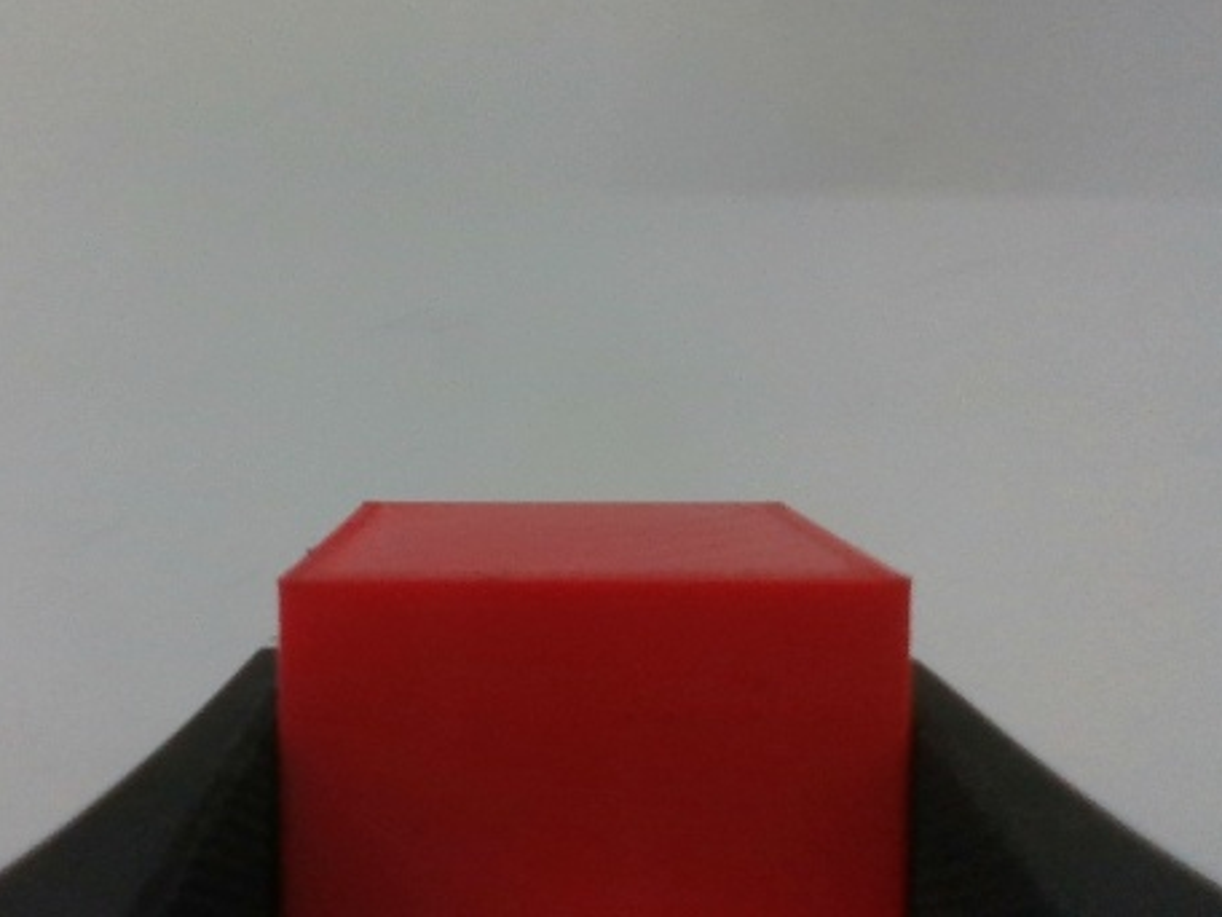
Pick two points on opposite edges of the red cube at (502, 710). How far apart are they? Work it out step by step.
Physical size ≈ 5.3 cm
Edge pixels: (280, 710), (909, 710)
Size in the image = 909 − 280 = 629 px
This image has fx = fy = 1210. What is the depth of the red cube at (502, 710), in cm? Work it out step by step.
Depth = focal length × physical size ÷ size in the image = 1210 × 5.3 ÷ 629 = 10.2 cm
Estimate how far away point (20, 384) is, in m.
0.26
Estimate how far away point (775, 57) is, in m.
0.26
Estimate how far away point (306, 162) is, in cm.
25.8
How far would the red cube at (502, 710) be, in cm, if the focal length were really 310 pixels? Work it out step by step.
Depth = focal length × physical size ÷ size in the image = 310 × 5.3 ÷ 629 = 2.6 cm
